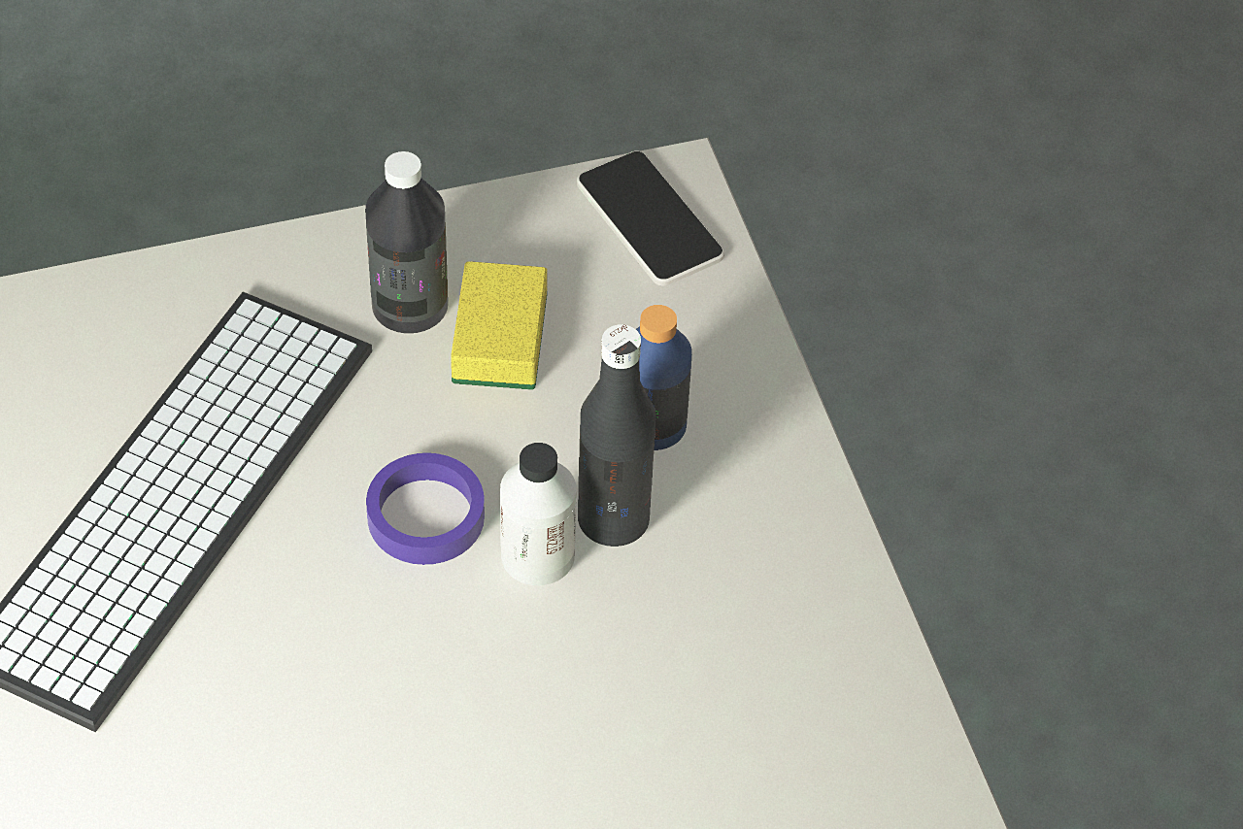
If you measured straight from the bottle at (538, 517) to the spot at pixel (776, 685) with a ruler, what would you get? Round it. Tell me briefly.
About 0.2 m apart.
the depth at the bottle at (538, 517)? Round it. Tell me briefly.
About 2.1 m.
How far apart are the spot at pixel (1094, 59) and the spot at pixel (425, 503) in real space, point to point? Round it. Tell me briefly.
~1.7 m
